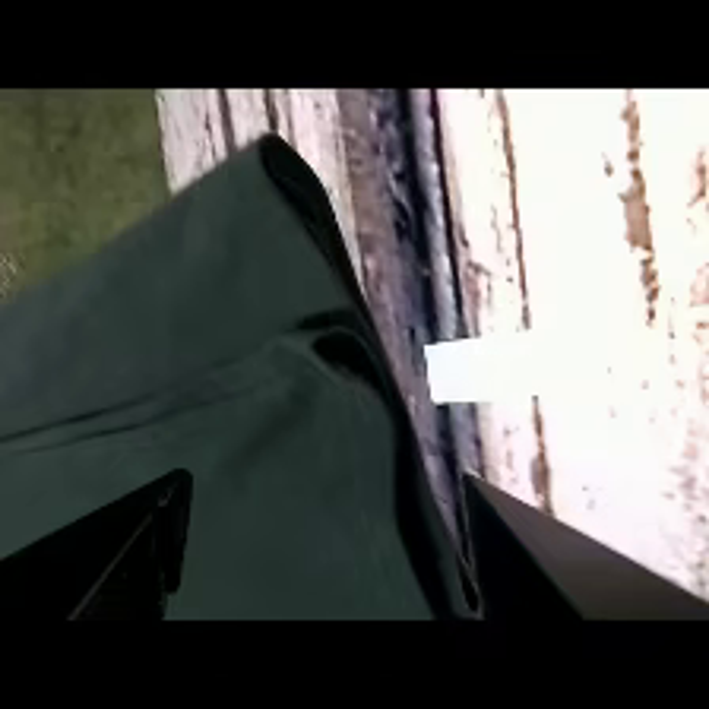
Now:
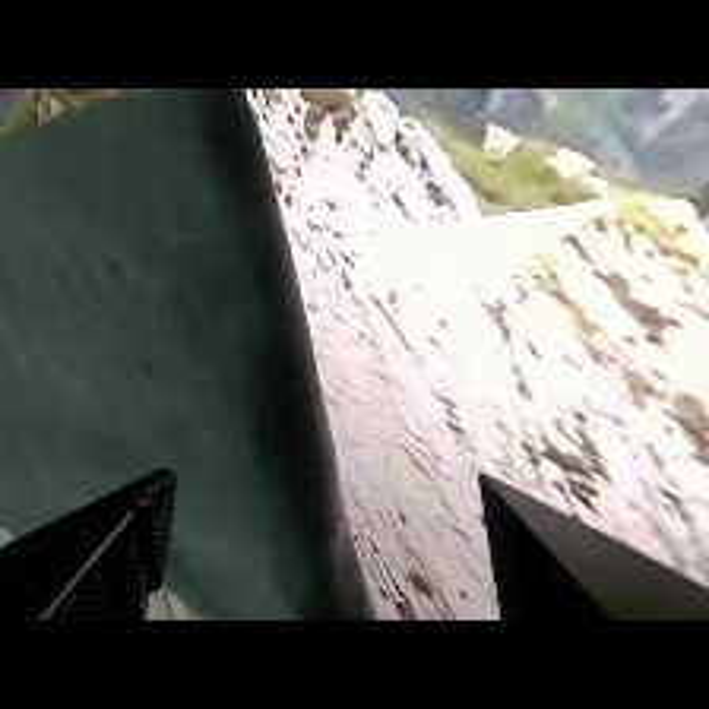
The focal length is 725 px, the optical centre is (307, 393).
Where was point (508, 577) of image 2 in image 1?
on the gripper
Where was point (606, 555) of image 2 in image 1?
on the gripper
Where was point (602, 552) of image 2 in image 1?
on the gripper
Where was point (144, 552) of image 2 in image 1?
on the gripper
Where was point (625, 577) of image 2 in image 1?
on the gripper
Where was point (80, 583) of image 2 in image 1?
on the gripper
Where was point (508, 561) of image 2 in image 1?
on the gripper
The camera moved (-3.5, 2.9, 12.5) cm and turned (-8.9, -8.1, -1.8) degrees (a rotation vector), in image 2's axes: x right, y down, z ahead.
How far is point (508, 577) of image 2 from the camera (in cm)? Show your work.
In image 1: it moves with the camera, so can't triangulate
Depth ≈ 14.8 cm
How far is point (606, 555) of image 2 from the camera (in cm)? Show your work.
In image 1: it moves with the camera, so can't triangulate
Depth ≈ 12.0 cm
